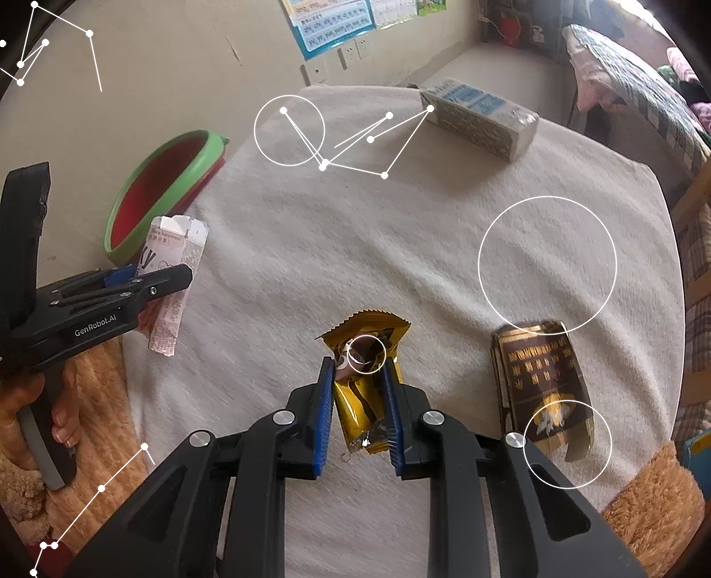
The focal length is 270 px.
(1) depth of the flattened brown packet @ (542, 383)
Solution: 11.7 cm.
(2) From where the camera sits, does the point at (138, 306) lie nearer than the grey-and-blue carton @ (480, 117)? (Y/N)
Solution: Y.
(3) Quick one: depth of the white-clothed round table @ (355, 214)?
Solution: 21.1 cm.
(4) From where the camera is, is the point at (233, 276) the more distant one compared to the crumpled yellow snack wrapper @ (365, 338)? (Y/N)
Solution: Y.
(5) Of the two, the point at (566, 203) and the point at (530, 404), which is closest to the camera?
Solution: The point at (530, 404).
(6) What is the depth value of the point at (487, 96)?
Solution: 18.6 cm.
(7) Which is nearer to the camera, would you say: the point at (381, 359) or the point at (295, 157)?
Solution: The point at (381, 359).
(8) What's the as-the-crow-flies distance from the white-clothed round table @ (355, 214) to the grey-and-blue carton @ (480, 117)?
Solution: 14.6 cm.
